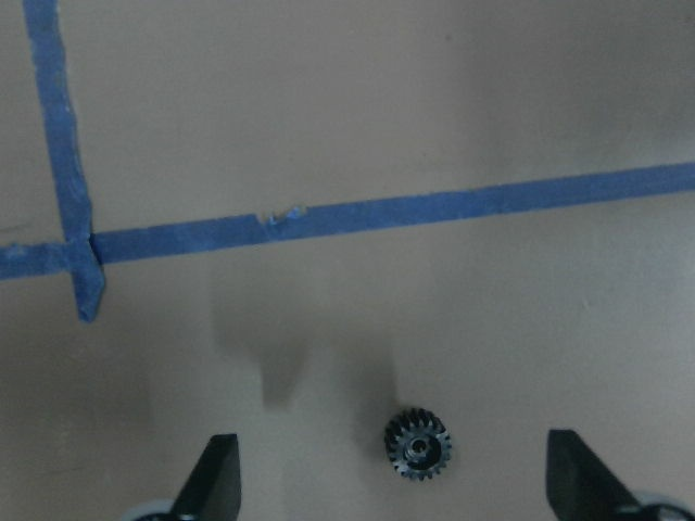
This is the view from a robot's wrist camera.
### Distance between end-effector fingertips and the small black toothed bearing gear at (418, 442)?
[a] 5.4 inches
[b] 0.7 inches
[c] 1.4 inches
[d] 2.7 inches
[b]

